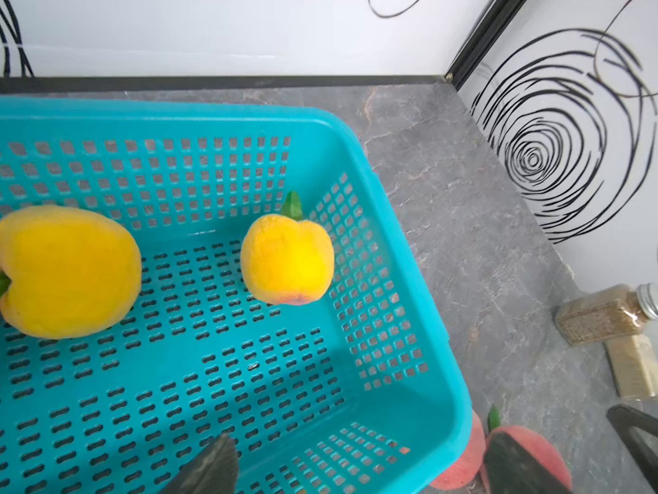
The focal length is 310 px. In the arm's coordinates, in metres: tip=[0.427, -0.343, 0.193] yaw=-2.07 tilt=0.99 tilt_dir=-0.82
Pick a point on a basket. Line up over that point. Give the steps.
Basket: pixel (63, 428)
Where the gripper would land: (260, 437)
Gap right in the picture ≈ -0.126 m
Gap up in the picture ≈ 0.006 m
Picture right, in the arm's axes = (cos(yaw), sin(yaw)) = (cos(-2.07), sin(-2.07)) = (-0.479, -0.878)
Picture up, in the arm's axes = (-sin(yaw), cos(yaw)) = (0.878, -0.479)
Move = gap right × picture right + gap up × picture up = -0.126 × (-0.479, -0.878) + 0.006 × (0.878, -0.479) = (0.066, 0.108) m
Goal = tip + move = (0.427, -0.343) + (0.066, 0.108) = (0.493, -0.235) m
Length of the move = √(0.066² + 0.108²) = 0.127 m
Lined up before moving (within 0.02 m)? 0.127 ≥ 0.02, so no
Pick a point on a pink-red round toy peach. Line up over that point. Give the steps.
Pink-red round toy peach: pixel (460, 474)
Where the gripper would land: (260, 437)
Gap right in the picture ≈ 0.145 m
Gap up in the picture ≈ -0.026 m
Picture right, in the arm's axes = (cos(yaw), sin(yaw)) = (cos(-2.07), sin(-2.07)) = (-0.479, -0.878)
Picture up, in the arm's axes = (-sin(yaw), cos(yaw)) = (0.878, -0.479)
Move = gap right × picture right + gap up × picture up = 0.145 × (-0.479, -0.878) + (-0.026) × (0.878, -0.479) = (-0.092, -0.115) m
Goal = tip + move = (0.427, -0.343) + (-0.092, -0.115) = (0.335, -0.458) m
Length of the move = √((-0.092)² + (-0.115)²) = 0.147 m
Lined up before moving (within 0.02 m)? 0.147 ≥ 0.02, so no
